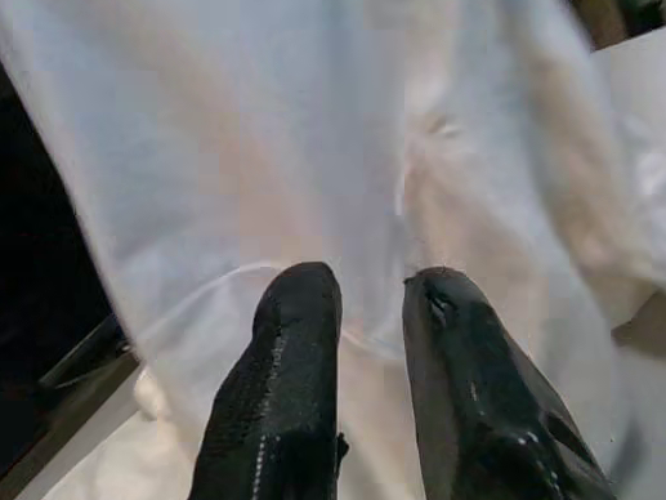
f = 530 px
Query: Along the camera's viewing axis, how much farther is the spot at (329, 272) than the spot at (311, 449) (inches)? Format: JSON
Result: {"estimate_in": 1.4}
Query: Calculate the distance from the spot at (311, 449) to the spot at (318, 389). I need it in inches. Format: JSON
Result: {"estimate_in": 0.3}
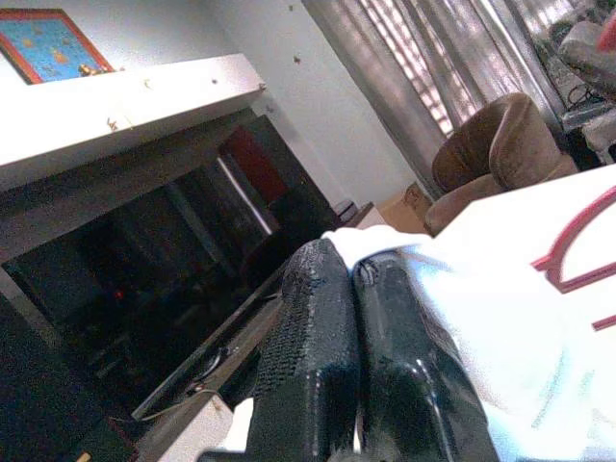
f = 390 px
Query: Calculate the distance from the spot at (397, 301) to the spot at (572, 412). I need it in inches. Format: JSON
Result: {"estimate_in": 2.2}
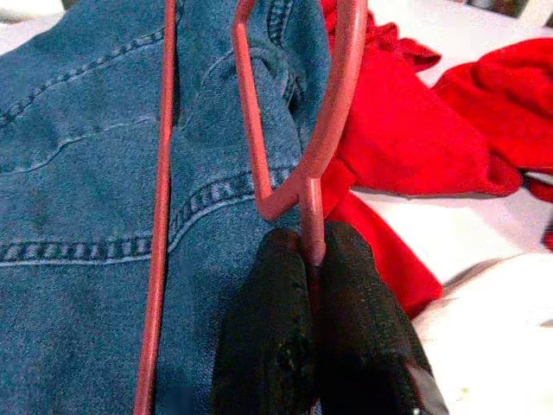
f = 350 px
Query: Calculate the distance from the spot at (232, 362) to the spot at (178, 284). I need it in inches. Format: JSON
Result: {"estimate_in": 3.0}
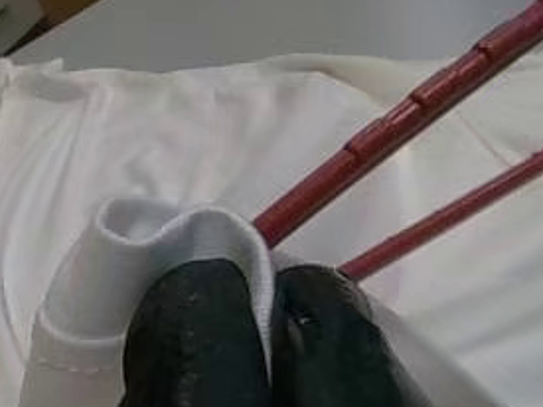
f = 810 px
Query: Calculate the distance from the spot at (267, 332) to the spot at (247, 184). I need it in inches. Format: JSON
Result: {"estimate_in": 11.7}
